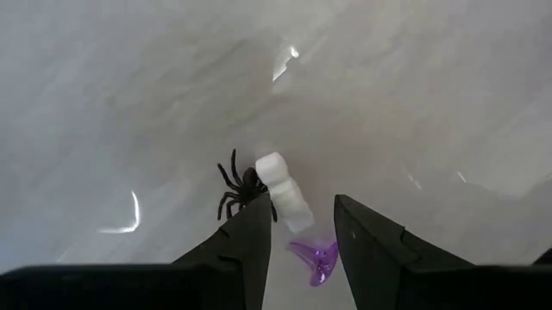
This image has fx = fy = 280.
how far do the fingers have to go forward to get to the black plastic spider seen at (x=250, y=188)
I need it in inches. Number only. 0.5
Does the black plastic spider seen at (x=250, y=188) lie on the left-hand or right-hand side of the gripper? left
